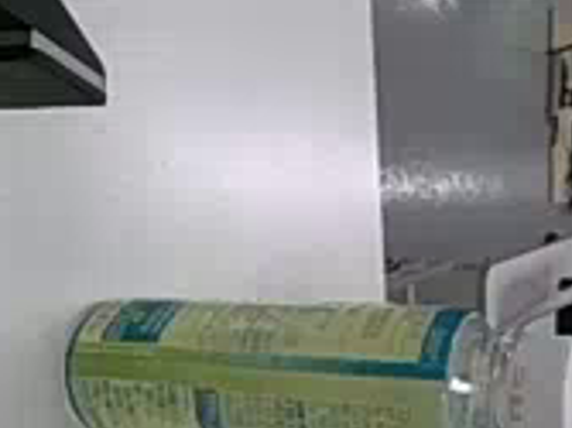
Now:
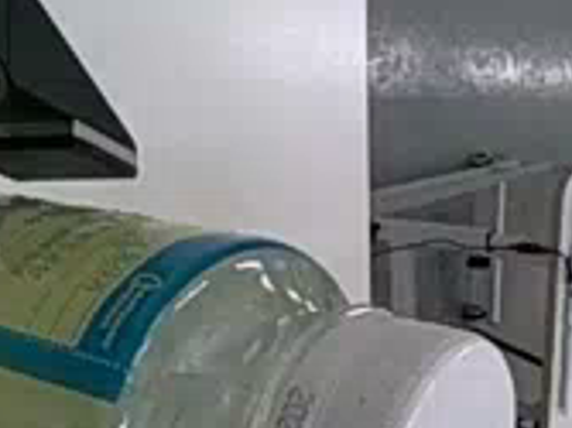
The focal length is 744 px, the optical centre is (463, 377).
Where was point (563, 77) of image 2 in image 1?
[452, 187]
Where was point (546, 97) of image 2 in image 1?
[440, 206]
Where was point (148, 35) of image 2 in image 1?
[275, 181]
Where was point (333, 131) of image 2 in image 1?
[363, 237]
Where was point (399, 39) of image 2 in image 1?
hidden
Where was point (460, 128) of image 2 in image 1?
hidden
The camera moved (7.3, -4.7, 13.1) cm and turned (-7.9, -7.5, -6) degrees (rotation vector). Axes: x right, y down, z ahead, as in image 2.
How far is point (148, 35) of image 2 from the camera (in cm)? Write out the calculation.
Match in image 1: (275, 181)
Lens distortion: small
With the camera's turn undone = (275, 181) rotated by (7.9, 7.5, 6) degrees = (397, 58)
Shift in x = 397 - 148 = 249 px
Pixels from centre = 397 - 463 = -66 px
Depth = (focal length * move right - pixels from centre * move ahead) / shift = (744 * 7.3 - (-66) * 13.1) / 249 = (5431.2 - (-864.6)) / 249 = 6295.8 / 249 = 25.3 cm
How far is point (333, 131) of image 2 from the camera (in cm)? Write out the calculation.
Match in image 1: (363, 237)
Lens distortion: small
With the camera's turn undone = (363, 237) rotated by (7.9, 7.5, 6) degrees = (480, 124)
Shift in x = 480 - 333 = 147 px
Pixels from centre = 480 - 463 = 17 px
Depth = (focal length * move right - pixels from centre * move ahead) / shift = (744 * 7.3 - 17 * 13.1) / 147 = (5431.2 - 222.7) / 147 = 5208.5 / 147 = 35.4 cm
